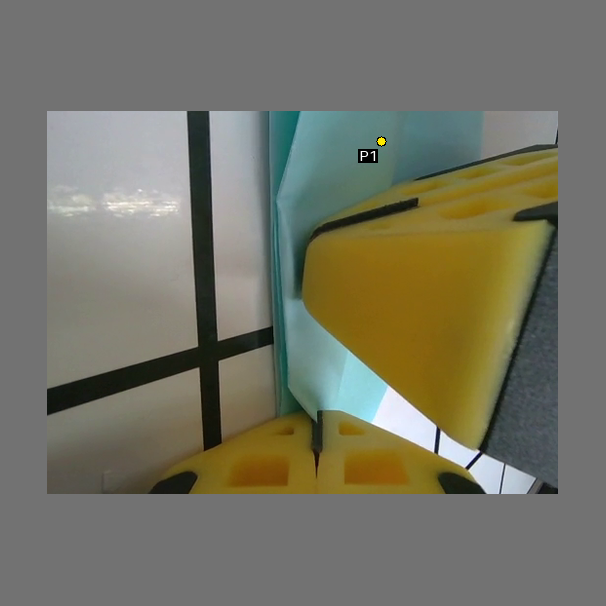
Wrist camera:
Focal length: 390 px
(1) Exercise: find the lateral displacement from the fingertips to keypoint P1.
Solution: Right 0.016 metres
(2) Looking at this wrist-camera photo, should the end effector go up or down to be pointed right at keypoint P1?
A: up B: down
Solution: A: up
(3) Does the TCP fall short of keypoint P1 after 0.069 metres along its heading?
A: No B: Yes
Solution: A: No
